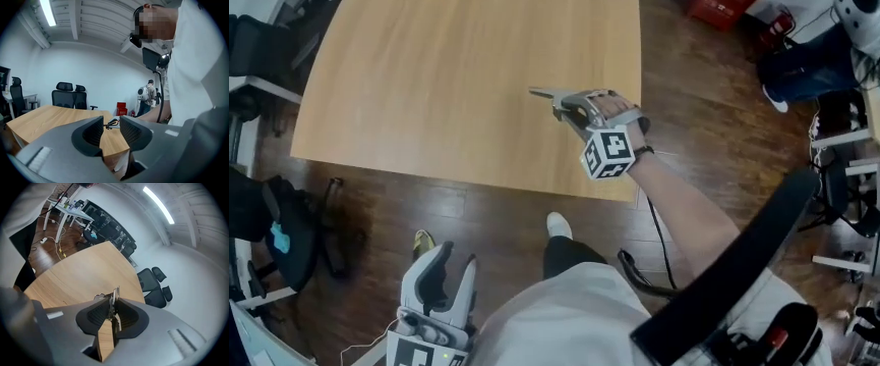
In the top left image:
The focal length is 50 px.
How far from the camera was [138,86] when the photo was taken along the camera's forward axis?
6.188 ft

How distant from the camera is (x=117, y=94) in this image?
5.404 ft

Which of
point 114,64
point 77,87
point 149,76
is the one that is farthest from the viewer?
point 149,76

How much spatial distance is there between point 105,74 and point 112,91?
54.7 cm

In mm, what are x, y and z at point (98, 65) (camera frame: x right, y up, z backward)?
(-421, 703, -1394)

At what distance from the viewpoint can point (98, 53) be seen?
1.342 meters

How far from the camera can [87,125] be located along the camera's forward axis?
0.065 m

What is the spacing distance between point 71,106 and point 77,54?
1.337m

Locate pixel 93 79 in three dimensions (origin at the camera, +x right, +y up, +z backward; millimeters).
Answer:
(-544, 315, -1393)

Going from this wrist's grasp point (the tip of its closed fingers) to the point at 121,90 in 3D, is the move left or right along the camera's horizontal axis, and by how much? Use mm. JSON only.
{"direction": "right", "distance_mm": 211}

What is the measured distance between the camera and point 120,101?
169.9 centimetres

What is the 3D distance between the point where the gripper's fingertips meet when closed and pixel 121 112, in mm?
1518

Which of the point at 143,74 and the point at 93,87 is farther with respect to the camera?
the point at 143,74

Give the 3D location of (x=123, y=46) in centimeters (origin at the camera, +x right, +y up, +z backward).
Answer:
(27.0, 132.6, -131.3)

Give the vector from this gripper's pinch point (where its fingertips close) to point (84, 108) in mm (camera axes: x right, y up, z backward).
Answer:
(-733, -383, -1093)

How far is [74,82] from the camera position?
1.223 meters

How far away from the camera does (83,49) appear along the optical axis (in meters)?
1.184

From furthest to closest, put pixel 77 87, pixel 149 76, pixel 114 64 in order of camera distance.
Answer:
pixel 149 76, pixel 114 64, pixel 77 87

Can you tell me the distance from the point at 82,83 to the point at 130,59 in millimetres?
1735

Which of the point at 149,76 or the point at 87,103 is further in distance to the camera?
the point at 149,76

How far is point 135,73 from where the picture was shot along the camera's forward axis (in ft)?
5.919

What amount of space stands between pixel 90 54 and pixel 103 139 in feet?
5.836

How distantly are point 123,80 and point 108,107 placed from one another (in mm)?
987

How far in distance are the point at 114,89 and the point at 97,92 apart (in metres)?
0.508

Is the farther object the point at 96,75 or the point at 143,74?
the point at 143,74

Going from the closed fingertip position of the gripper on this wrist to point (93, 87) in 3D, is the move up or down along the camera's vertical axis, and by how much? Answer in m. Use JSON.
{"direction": "up", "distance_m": 0.137}

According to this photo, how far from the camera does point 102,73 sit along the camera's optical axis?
4.755 ft
